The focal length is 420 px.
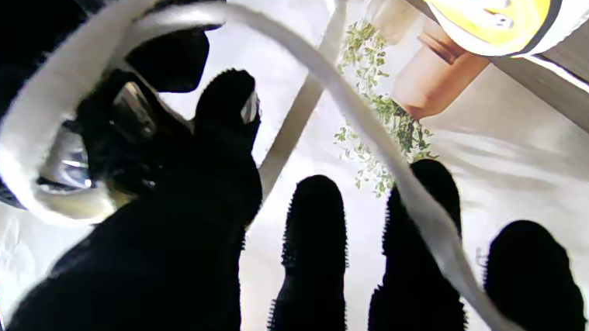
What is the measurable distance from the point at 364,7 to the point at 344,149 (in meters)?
0.199

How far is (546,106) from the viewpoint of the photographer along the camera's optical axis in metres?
0.438

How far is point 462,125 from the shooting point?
0.485 meters

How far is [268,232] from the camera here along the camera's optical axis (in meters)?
0.625

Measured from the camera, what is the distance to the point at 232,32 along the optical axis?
2.334 feet

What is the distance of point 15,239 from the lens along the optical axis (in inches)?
35.84

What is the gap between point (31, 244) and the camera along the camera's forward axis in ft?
2.859

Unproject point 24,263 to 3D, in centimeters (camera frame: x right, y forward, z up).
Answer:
(-56.4, 88.1, -20.5)

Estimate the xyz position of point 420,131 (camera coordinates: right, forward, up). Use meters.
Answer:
(0.153, 0.515, 0.041)

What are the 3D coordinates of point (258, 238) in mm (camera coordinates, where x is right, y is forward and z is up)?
(-53, 635, -110)

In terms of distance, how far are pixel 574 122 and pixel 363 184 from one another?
24.5cm

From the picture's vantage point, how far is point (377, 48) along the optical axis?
56.5 cm

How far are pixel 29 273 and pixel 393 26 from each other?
844mm

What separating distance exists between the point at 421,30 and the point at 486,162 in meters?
0.183

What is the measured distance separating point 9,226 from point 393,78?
87.6cm

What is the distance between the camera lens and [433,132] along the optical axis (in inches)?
19.91

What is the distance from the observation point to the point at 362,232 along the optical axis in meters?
0.553
